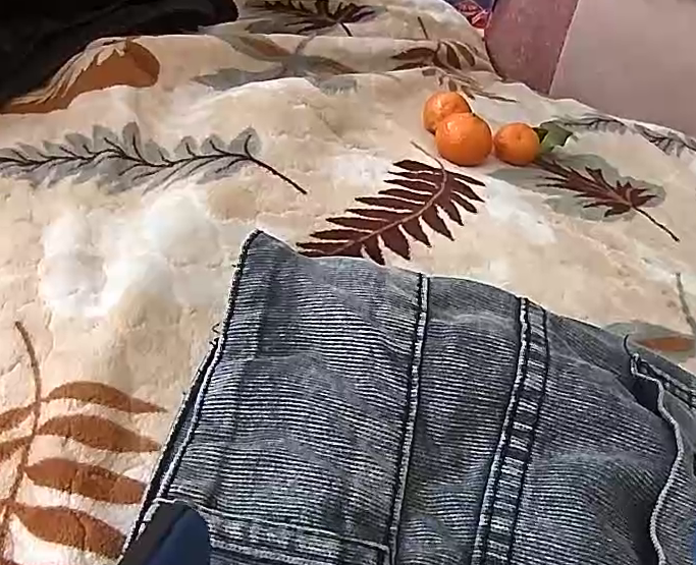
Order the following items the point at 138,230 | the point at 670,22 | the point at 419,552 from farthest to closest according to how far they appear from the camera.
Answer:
the point at 670,22 → the point at 138,230 → the point at 419,552

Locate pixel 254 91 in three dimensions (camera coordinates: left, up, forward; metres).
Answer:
(0.063, 0.123, 0.389)

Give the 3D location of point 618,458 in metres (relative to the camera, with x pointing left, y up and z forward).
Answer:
(-0.082, -0.054, 0.173)

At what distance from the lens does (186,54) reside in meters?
0.438

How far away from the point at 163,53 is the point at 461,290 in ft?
1.058

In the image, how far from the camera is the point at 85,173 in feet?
1.032

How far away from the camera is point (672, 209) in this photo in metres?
0.446

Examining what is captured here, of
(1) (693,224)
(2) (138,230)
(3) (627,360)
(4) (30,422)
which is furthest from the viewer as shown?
(1) (693,224)

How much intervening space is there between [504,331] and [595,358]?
0.043m

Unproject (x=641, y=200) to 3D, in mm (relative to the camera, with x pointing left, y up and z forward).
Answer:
(-225, 68, 445)

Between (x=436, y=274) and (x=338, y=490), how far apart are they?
168 mm

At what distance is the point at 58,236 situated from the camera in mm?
269

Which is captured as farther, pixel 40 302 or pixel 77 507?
pixel 40 302

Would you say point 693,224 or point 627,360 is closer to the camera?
point 627,360

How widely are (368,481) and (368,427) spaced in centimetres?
1.7

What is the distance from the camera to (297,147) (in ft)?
1.189

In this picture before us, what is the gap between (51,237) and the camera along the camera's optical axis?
0.268 metres

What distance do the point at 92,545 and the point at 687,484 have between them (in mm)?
180

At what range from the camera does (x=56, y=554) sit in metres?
0.157

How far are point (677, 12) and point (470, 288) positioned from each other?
57.6 cm

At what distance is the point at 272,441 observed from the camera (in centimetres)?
17.5

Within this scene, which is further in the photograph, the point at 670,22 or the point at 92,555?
the point at 670,22

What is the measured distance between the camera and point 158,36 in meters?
0.436
